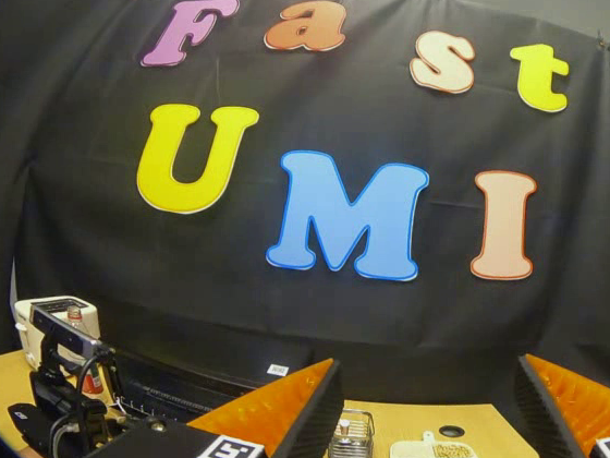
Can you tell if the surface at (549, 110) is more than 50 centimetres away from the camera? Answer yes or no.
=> Yes.
